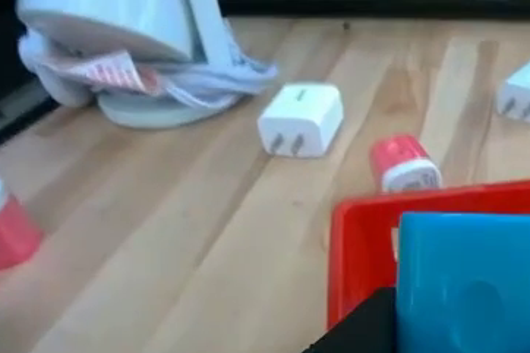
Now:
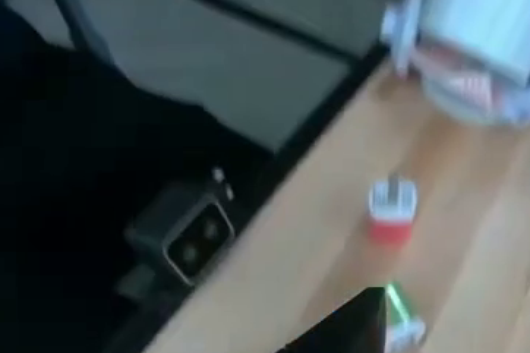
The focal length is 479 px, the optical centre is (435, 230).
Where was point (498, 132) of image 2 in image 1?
[191, 129]
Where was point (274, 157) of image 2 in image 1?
out of view
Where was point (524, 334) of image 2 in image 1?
[184, 316]
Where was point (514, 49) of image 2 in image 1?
[134, 7]
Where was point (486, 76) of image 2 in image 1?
[124, 56]
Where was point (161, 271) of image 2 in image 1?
out of view
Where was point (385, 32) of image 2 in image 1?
[22, 59]
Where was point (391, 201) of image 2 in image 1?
out of view
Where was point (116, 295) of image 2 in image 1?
out of view
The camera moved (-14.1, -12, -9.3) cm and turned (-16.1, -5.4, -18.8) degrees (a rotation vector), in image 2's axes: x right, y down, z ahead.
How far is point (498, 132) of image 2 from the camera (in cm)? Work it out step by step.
Match in image 1: (191, 129)
Lens distortion: small
Without the rotation = (191, 129) rotated by (16.1, 5.4, 18.8) degrees = (289, -91)
Parallax in y = -91 − 132 = -223 px
Pixels from centre = -91 − 230 = -321 px
Depth = (focal length × move down − pixels from centre × move ahead) / parallax = (479 × (-12) − (-321) × (-9.3)) / (-223) = (-5748 − 2985.3) / (-223) = -8733.3 / (-223) = 39.2 cm
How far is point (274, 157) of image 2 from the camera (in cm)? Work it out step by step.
Match in image 1: out of view, so can't triangulate
Depth ≈ 35.1 cm
